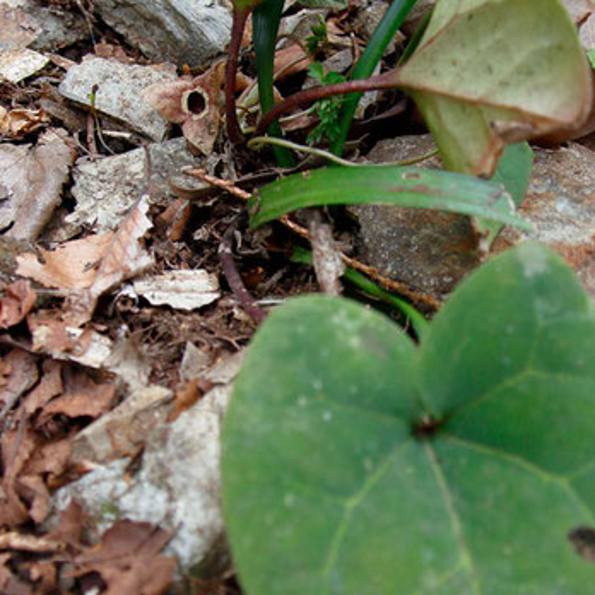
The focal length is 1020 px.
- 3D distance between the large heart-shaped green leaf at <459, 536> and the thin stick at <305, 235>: 10cm.
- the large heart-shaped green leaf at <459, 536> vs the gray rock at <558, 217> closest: The large heart-shaped green leaf.
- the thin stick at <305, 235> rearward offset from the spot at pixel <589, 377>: 7cm.
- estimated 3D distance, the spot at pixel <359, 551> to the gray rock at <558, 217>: 12cm.
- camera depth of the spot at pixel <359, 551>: 17cm.
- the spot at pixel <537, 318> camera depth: 18cm.
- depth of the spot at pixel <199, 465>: 21cm.
